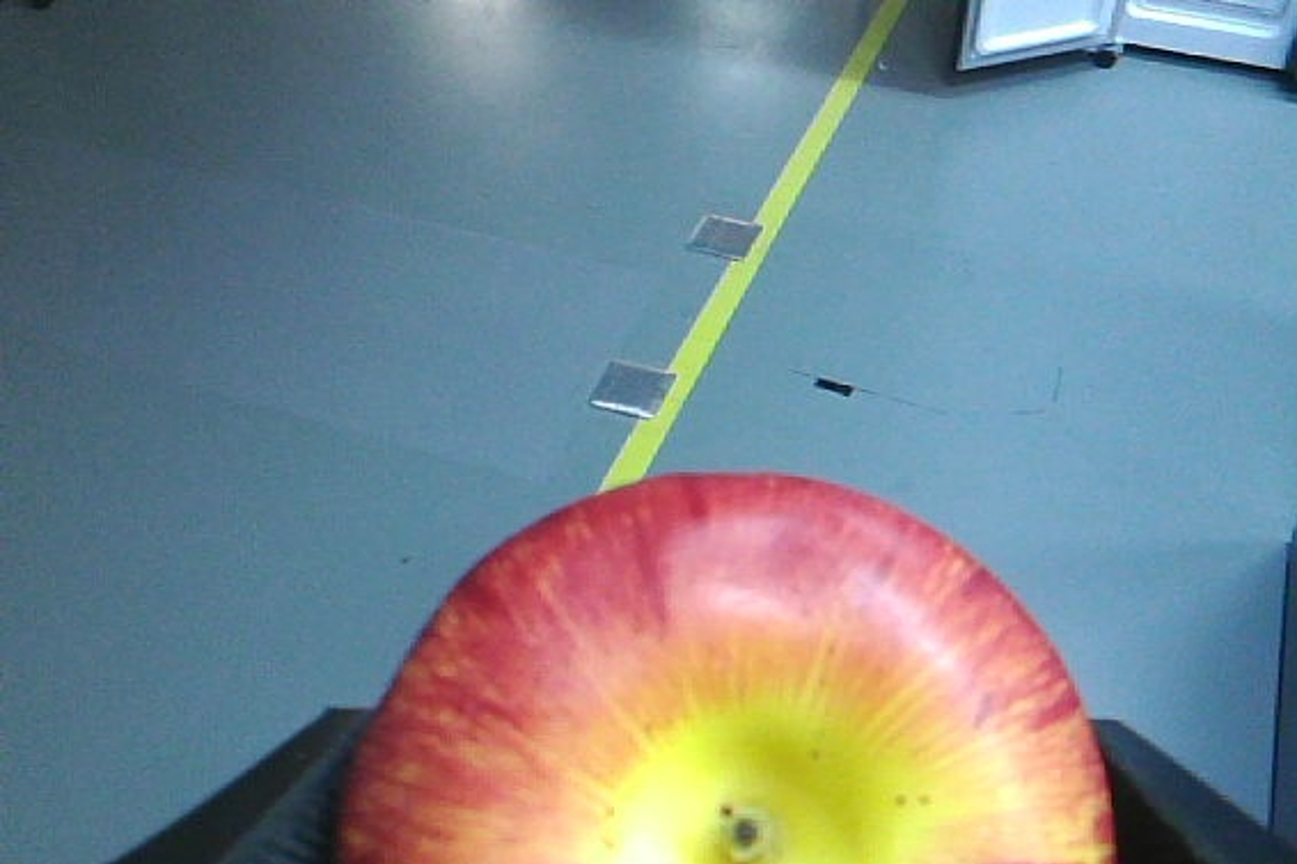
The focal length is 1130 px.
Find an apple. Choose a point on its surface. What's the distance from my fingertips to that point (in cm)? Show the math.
Where the fingertips would meet: at (731, 795), depth ~ 12.0 cm
Apple: at (725, 800), depth ~ 10.5 cm
Forward = object depth - fingertip depth = 10.5 - 12.0 = -1.5 cm
Right of the fingertips ~ -0.1 cm
Down from the fingertips ~ -0.3 cm
Distance = sqrt(forward**2 + right**2 + down**2) = sqrt((-1.5)**2 + (-0.1)**2 + (-0.3)**2) = 1.5 cm
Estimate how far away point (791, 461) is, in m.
1.725
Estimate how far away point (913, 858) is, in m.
0.088
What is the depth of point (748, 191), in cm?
222.2
